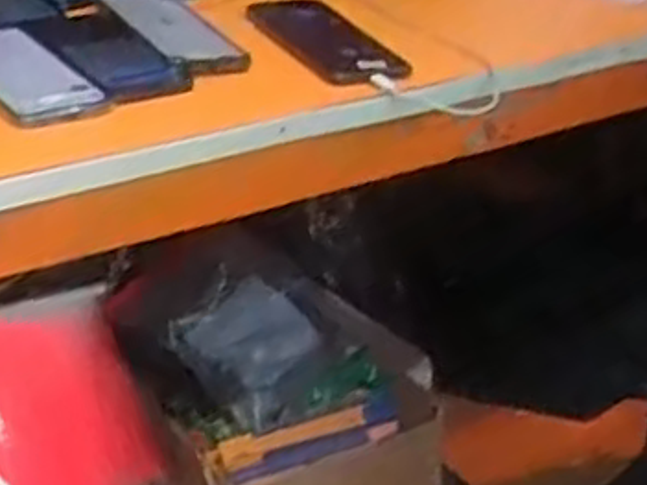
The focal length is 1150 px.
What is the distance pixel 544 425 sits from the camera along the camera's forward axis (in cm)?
160.4

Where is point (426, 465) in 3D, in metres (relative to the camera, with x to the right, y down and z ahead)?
(0.109, 0.237, 1.244)

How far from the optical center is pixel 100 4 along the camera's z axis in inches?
39.07

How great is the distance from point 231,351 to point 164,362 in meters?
0.076

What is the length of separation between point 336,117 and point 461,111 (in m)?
0.101

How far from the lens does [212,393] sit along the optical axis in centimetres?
128.7

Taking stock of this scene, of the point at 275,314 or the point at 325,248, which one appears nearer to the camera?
the point at 275,314

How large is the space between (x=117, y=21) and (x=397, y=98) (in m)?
0.248

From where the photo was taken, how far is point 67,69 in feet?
2.805

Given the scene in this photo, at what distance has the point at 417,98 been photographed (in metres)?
0.922

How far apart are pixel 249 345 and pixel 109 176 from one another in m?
0.654

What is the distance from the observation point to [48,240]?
0.766 meters

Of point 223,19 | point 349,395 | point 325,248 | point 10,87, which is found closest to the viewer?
point 10,87

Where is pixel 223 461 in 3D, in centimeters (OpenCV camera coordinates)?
(-10.0, 22.0, 115.7)

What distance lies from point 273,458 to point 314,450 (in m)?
0.044

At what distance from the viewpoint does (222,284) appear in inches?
51.60

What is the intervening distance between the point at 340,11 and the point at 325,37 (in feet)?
0.297

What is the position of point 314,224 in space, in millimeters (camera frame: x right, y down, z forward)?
(-14, -27, 1653)

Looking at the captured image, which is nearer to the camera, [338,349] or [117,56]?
[117,56]

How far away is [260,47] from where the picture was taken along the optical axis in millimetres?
958

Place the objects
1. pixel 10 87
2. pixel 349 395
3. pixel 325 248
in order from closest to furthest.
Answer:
pixel 10 87, pixel 349 395, pixel 325 248

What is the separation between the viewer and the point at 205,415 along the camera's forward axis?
128.6cm

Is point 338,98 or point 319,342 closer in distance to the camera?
point 338,98
